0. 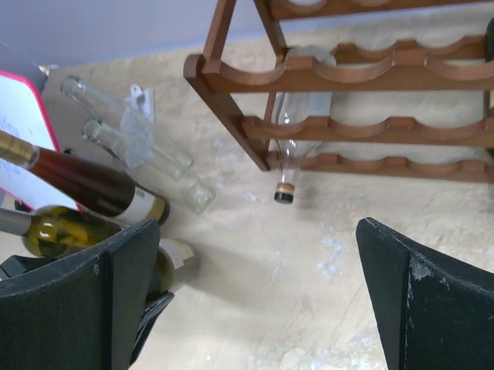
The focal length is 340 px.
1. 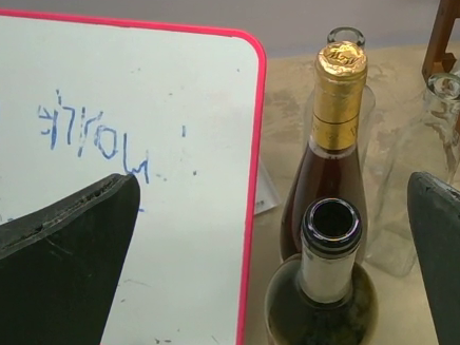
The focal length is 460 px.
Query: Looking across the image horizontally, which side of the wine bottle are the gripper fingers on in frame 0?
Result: right
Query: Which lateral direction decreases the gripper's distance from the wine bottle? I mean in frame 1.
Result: right
